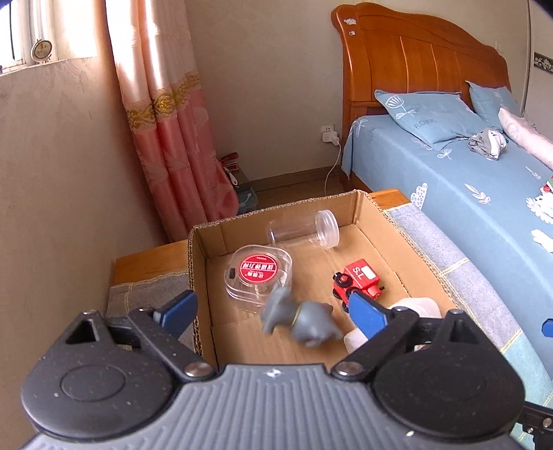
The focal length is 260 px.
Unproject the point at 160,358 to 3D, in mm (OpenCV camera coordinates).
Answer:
(-33, 37, 65)

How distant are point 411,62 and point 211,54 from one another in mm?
1045

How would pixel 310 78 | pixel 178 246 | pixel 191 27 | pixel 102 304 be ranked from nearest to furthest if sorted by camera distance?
pixel 102 304
pixel 178 246
pixel 191 27
pixel 310 78

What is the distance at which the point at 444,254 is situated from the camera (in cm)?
34.6

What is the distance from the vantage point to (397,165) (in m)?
0.915

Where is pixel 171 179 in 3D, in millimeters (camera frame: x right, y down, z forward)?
(-260, -135, 617)

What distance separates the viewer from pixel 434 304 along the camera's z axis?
202mm

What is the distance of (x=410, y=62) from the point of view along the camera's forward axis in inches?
40.47

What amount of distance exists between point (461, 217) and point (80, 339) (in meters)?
0.876

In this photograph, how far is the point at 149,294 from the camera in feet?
1.082

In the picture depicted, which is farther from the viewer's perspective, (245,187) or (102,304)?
(245,187)

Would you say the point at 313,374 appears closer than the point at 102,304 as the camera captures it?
Yes

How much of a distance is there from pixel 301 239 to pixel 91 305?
1.062 ft

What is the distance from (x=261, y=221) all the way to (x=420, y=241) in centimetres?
25.8

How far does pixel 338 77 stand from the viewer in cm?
116.5

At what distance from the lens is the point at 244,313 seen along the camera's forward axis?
0.292 metres

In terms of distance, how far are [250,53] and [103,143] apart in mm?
912

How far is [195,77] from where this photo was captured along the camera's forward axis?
2.572ft

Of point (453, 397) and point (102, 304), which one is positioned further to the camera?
point (102, 304)

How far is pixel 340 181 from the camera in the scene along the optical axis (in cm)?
145.1

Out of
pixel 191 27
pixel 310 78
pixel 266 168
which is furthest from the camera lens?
pixel 266 168

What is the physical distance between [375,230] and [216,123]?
1.085 m

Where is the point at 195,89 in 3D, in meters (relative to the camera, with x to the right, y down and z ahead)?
(-0.283, -0.519, 0.808)
